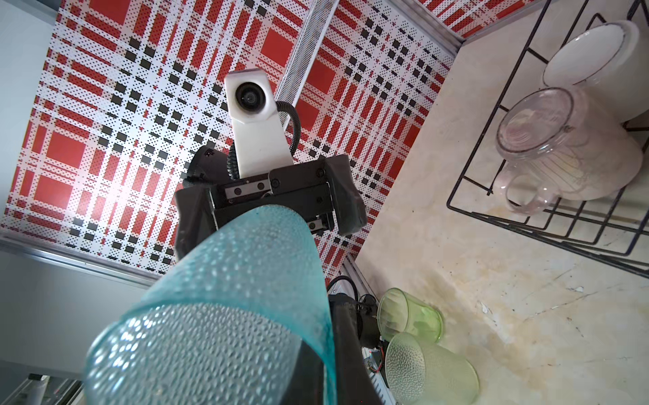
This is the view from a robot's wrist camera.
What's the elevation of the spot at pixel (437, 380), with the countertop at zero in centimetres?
Roughly 9.3 cm.
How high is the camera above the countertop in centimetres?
Roughly 38.3 cm.
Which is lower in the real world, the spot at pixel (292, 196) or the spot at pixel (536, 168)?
The spot at pixel (536, 168).
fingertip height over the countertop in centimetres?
Roughly 33.6 cm.
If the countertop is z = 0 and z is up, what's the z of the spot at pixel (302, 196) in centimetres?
Roughly 34.3 cm.
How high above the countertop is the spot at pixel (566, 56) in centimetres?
Roughly 10.8 cm.
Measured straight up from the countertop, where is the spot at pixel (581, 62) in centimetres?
Roughly 10.8 cm.
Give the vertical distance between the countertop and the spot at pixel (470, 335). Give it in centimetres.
Roughly 0.0 cm.
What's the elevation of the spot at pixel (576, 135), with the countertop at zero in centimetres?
Roughly 12.3 cm.
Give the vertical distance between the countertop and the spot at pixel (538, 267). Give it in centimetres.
Roughly 0.0 cm.
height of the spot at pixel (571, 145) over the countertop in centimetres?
Roughly 11.7 cm.
